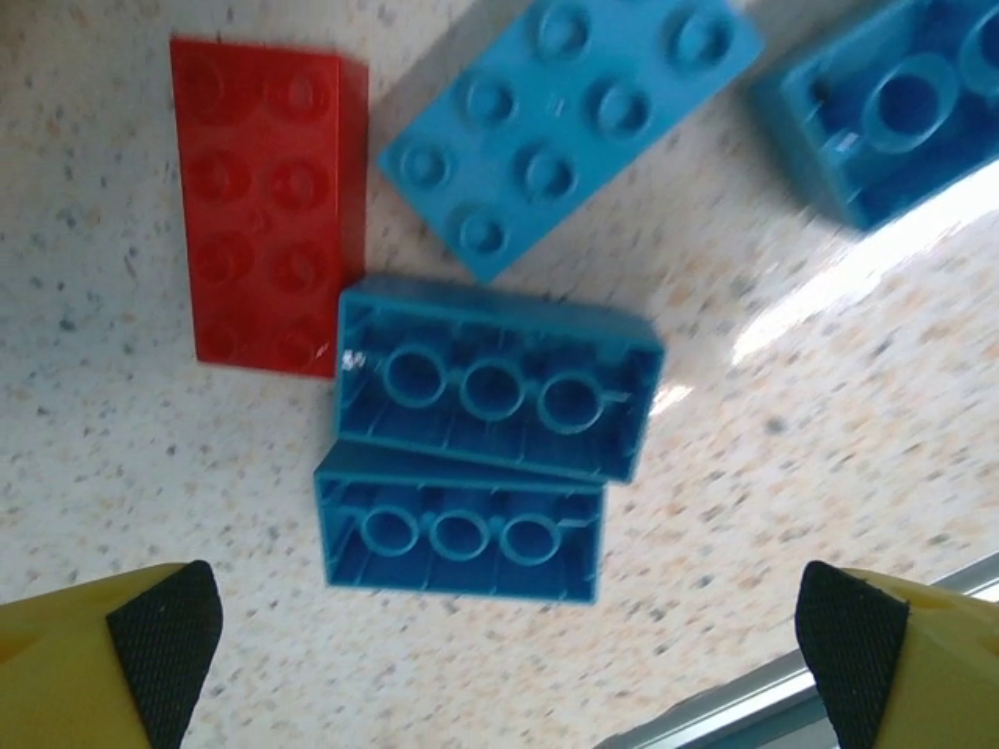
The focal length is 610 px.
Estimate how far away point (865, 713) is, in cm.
7.7
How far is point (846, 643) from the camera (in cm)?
8.1
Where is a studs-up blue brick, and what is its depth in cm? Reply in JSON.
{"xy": [570, 110], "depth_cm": 10.6}
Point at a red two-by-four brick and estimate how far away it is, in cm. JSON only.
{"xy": [266, 203], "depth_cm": 11.7}
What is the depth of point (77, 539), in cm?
17.5
